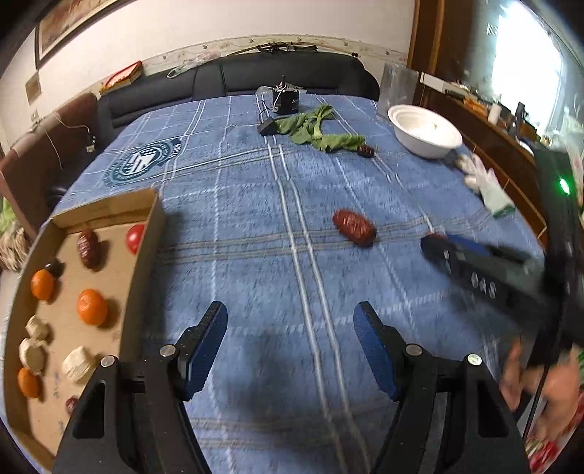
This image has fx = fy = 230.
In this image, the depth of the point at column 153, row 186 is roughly 256mm.
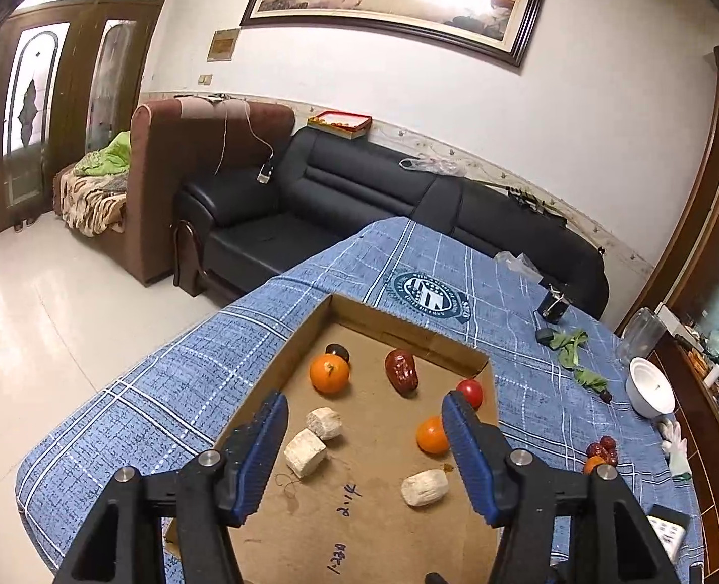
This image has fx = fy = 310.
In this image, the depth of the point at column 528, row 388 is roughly 359mm.
